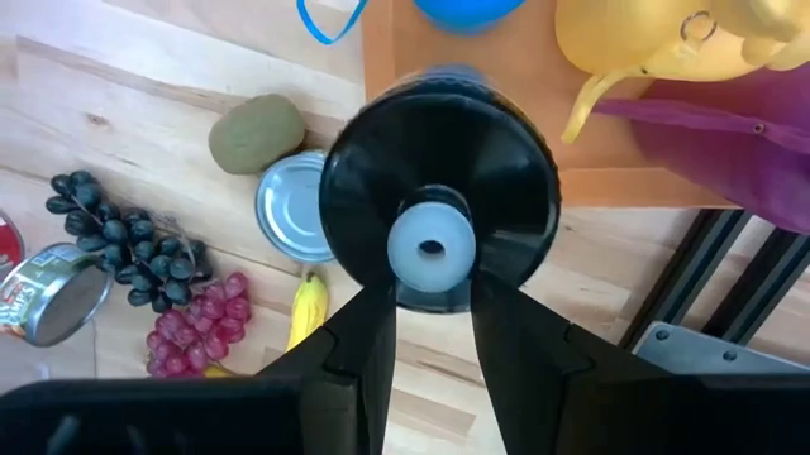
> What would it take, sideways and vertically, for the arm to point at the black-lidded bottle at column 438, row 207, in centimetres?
0.2 centimeters left, 2.6 centimeters up.
